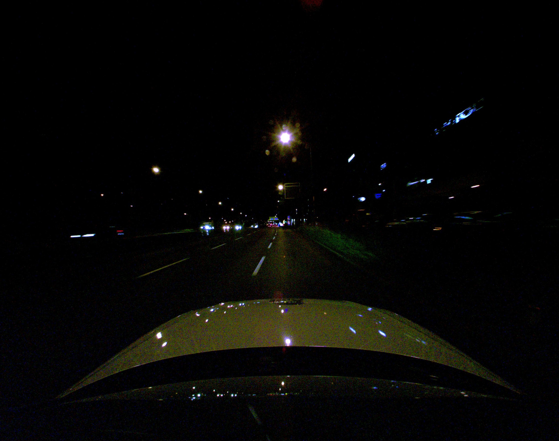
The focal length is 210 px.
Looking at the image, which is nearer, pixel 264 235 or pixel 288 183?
pixel 264 235

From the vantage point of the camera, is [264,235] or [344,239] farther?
[264,235]

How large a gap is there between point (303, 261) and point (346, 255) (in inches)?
68.1

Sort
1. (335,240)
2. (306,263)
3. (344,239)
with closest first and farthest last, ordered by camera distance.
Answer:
1. (306,263)
2. (344,239)
3. (335,240)

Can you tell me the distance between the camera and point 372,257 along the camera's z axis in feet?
21.7

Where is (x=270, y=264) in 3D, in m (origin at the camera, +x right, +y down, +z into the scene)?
(-0.45, 1.58, 7.49)

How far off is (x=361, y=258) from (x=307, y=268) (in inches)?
81.5

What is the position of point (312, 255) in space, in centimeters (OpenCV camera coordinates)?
(127, 156, 924)

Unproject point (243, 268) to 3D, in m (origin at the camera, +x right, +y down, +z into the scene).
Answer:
(-1.32, 1.60, 6.85)

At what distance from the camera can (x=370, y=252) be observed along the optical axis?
6.53m

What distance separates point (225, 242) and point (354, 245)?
10.4m

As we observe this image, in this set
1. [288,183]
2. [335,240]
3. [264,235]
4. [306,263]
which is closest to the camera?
[306,263]

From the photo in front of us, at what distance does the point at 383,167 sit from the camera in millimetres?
6603

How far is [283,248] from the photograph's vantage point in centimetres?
1186

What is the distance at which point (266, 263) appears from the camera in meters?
7.61

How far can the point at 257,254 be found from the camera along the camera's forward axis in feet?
31.8

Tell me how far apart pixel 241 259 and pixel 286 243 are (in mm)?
6053

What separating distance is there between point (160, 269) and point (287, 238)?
12.4 metres

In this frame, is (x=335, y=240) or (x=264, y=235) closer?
(x=335, y=240)

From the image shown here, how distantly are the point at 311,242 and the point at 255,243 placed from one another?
13.1ft

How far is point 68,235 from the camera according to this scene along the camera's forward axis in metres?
31.3

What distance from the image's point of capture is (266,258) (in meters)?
8.63

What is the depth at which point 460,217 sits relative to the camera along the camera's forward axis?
1214 centimetres
